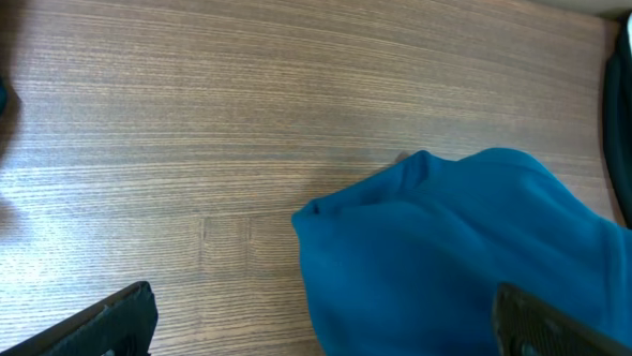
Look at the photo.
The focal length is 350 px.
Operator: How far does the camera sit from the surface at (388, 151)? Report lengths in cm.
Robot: 34.2 cm.
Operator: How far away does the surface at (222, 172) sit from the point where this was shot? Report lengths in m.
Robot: 0.293 m.
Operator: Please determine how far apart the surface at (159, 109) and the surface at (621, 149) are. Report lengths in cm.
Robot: 54.3 cm.
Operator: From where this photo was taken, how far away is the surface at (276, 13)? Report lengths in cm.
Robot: 33.7 cm.
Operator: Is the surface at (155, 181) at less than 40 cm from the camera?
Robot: Yes.
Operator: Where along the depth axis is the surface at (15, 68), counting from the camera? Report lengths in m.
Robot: 0.265 m.
